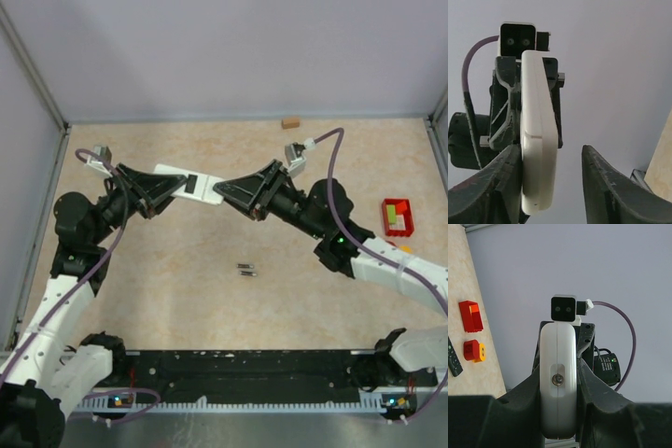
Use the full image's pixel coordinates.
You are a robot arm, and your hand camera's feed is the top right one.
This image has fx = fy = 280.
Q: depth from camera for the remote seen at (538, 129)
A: Depth: 13.1 cm.
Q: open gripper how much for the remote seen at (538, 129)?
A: Around 1.8 cm, I'd say.
